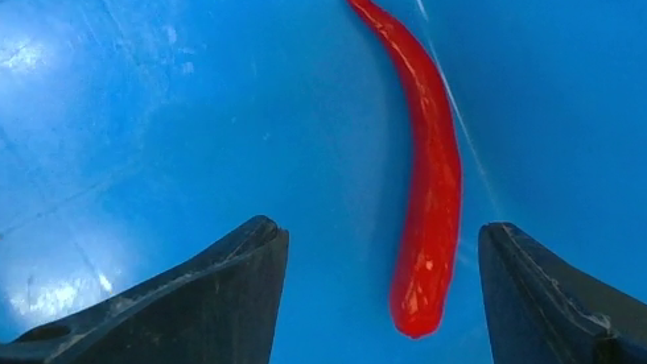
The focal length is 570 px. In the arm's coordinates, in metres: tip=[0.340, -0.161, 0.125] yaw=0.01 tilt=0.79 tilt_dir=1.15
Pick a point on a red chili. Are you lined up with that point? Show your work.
Red chili: at (428, 249)
Where the gripper would land if lowered vertically: (284, 153)
Gap right in the picture ≈ 0.059 m
Gap up in the picture ≈ -0.044 m
Picture right, in the arm's axes = (cos(yaw), sin(yaw)) = (cos(0.01), sin(0.01)) = (1.000, 0.010)
Picture up, in the arm's axes = (-sin(yaw), cos(yaw)) = (-0.010, 1.000)
Move = gap right · picture right + gap up · picture up = 0.059 · (1.000, 0.010) + (-0.044) · (-0.010, 1.000) = (0.059, -0.043) m
Target = tip + move = (0.340, -0.161) + (0.059, -0.043) = (0.399, -0.204) m
Distance to move = √(0.059² + (-0.043)²) = 0.073 m
Lined up (within 0.02 m)? 0.073 ≥ 0.02, so no
